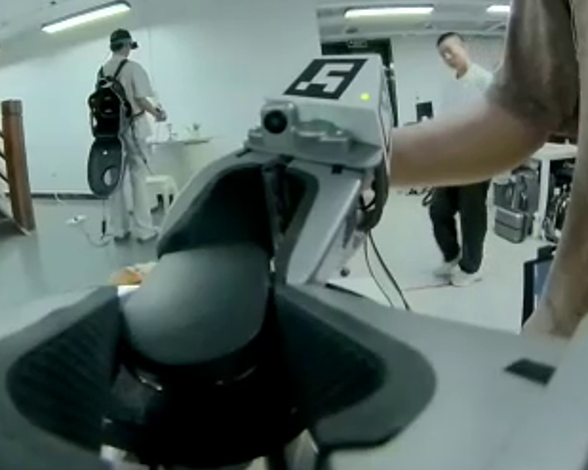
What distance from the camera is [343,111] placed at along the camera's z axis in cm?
17.8

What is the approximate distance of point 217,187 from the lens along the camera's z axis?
6.84 inches

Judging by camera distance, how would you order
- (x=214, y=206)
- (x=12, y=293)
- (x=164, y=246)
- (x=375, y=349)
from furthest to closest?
(x=12, y=293)
(x=214, y=206)
(x=164, y=246)
(x=375, y=349)

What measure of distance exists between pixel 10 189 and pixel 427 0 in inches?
218.78

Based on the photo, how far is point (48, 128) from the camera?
103.61 inches

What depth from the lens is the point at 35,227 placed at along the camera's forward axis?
201.5 cm

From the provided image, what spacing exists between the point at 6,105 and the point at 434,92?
6.49 metres

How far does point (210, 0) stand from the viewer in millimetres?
2363

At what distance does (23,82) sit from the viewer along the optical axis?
2.32 metres

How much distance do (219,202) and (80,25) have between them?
13.327ft

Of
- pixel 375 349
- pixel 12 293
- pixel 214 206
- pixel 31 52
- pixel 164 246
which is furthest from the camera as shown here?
pixel 31 52

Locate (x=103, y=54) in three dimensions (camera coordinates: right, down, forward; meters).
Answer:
(-2.181, -2.105, 2.400)

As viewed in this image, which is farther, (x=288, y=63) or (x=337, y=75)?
(x=288, y=63)

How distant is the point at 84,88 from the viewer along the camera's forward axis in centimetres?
251.9

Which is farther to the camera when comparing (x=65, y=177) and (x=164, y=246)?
(x=65, y=177)

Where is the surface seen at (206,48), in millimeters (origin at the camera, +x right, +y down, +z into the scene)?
(-856, -2016, 2568)

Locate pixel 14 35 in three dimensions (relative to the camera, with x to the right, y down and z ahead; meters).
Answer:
(-3.730, -2.603, 1.989)

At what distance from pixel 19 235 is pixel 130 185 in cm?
123.7

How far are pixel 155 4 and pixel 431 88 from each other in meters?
4.96

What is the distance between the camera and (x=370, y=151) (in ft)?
0.60

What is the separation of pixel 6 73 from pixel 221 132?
342.3 centimetres

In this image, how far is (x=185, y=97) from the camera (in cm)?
274.5

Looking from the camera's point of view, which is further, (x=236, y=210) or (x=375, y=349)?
(x=236, y=210)
